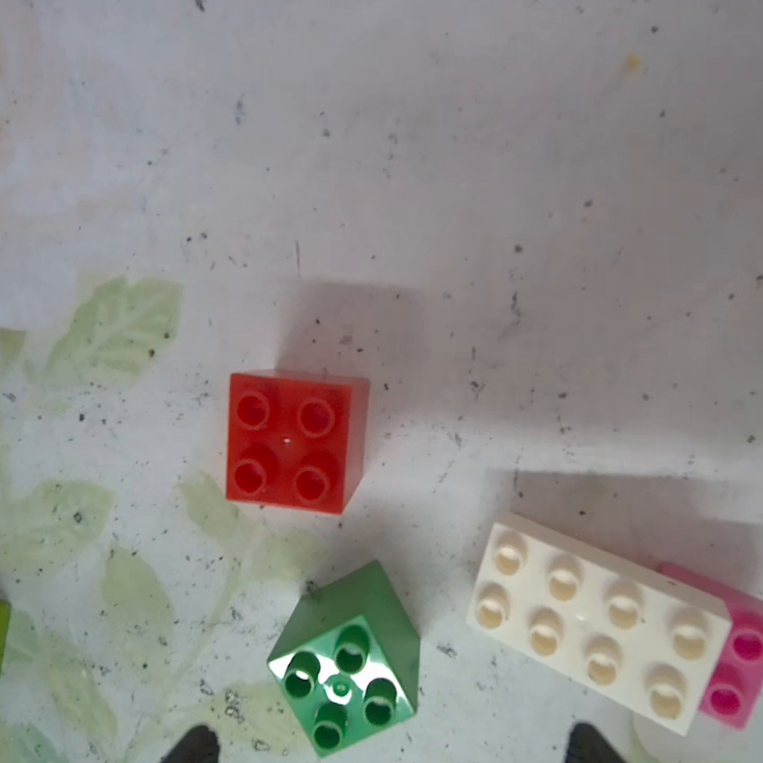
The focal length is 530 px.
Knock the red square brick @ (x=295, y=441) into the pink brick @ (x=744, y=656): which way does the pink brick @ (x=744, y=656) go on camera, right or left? right
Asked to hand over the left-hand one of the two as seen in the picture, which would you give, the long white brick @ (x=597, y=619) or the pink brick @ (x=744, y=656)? the long white brick
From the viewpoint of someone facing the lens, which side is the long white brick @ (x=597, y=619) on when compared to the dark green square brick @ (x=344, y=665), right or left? left
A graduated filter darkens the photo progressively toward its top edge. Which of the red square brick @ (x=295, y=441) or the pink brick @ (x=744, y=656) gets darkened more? the red square brick
